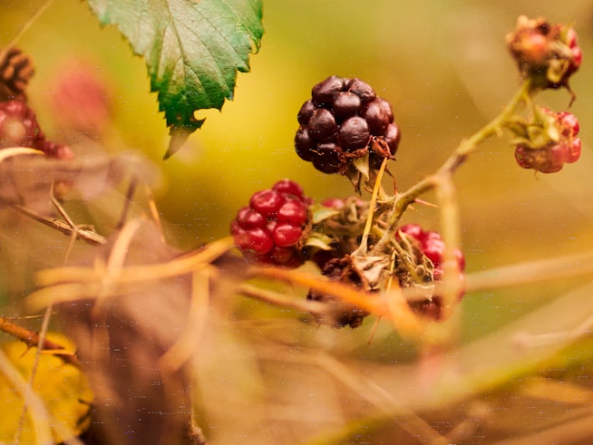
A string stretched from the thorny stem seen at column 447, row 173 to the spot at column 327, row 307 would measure 3 centimeters.
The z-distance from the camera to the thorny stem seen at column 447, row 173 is 14 centimeters.
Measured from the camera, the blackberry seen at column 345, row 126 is 15 centimeters away.
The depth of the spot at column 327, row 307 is 15 centimeters.
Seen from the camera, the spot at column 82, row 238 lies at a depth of 16 centimeters.
